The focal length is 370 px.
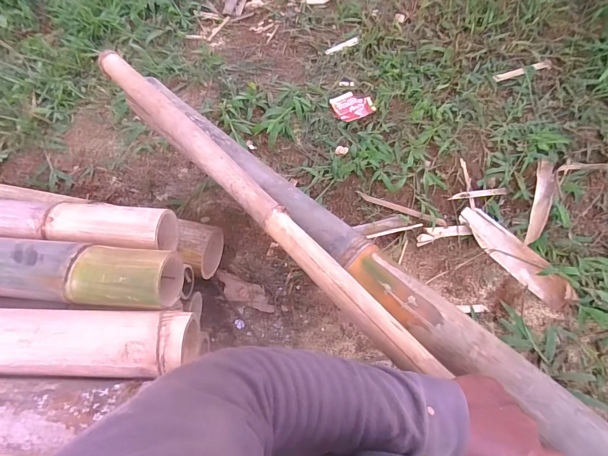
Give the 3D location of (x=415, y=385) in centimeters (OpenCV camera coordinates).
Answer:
(10.2, 14.4, 33.5)

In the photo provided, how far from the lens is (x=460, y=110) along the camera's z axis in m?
0.812

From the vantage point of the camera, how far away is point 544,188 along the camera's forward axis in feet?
2.374

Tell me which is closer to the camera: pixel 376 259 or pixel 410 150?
pixel 376 259

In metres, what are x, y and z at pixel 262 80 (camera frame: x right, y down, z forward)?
(-0.098, -0.344, 0.860)

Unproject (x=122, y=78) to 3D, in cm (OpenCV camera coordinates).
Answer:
(-33.0, -27.2, 67.1)

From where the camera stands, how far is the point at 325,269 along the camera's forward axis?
0.467 metres

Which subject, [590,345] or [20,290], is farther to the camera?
[590,345]

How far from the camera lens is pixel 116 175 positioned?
29.83 inches

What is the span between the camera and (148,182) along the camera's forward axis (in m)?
0.752

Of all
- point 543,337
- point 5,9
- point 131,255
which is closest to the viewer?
point 131,255

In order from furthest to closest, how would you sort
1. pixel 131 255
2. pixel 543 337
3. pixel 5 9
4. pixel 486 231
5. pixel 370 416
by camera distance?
pixel 5 9
pixel 486 231
pixel 543 337
pixel 131 255
pixel 370 416

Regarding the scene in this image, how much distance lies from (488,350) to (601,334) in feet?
1.153

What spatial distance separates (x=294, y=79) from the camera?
86.1cm

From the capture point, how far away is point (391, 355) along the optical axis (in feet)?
1.374

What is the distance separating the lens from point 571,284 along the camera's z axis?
0.625 metres

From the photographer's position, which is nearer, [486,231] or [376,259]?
[376,259]

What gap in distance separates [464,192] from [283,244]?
1.477 ft

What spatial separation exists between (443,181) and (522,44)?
1.487 feet

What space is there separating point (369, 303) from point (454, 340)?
0.383ft

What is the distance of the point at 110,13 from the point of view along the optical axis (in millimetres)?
919

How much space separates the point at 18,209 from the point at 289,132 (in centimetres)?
49.1

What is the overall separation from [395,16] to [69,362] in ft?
3.286
